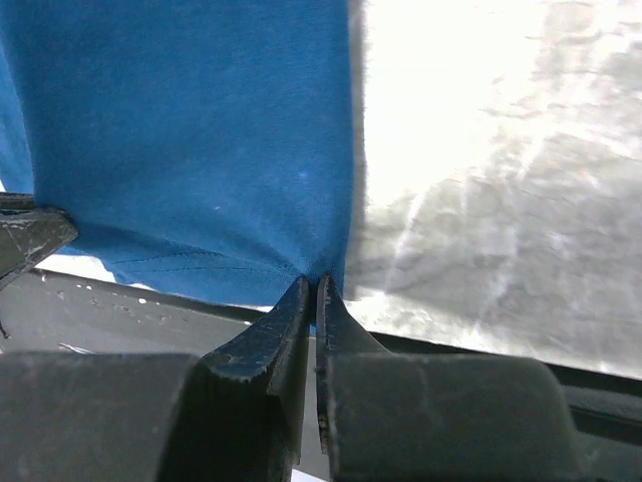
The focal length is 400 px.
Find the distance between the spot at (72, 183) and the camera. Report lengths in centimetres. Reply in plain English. The depth of the spot at (72, 183) is 16.6 cm.
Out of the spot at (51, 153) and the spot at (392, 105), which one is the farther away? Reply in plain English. Comparing the spot at (392, 105) and the spot at (51, 153), the more distant object is the spot at (51, 153).
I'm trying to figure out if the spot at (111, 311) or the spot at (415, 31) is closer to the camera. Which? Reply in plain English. Looking at the spot at (111, 311) and the spot at (415, 31), what sits nearer the lens is the spot at (415, 31).
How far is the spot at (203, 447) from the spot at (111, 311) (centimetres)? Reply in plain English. A string stretched from the spot at (203, 447) to the spot at (111, 311) would measure 25.1 cm.
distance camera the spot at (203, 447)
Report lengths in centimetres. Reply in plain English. The distance from the camera to the spot at (203, 447) comes out to 4.6 cm.
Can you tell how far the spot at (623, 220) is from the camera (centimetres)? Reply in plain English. The distance between the lens and the spot at (623, 220) is 10.6 cm.
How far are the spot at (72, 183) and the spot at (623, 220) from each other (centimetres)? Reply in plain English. A straight line from the spot at (72, 183) to the spot at (623, 220) would be 19.9 cm long.
